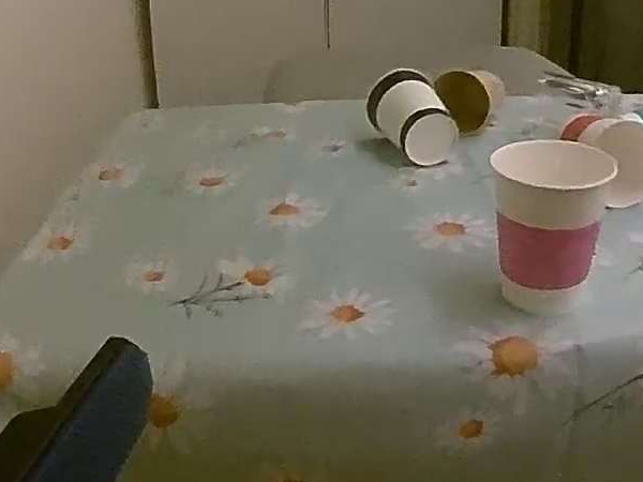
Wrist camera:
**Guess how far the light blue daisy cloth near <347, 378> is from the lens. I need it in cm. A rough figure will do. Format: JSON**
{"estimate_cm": 34}

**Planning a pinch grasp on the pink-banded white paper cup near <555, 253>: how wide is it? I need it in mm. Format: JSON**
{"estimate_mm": 59}

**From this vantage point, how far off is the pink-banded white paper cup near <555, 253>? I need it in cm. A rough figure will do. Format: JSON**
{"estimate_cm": 37}

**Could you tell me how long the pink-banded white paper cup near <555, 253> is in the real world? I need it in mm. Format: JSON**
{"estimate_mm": 106}

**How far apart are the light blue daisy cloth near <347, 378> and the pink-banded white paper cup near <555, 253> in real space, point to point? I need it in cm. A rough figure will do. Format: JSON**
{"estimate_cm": 14}

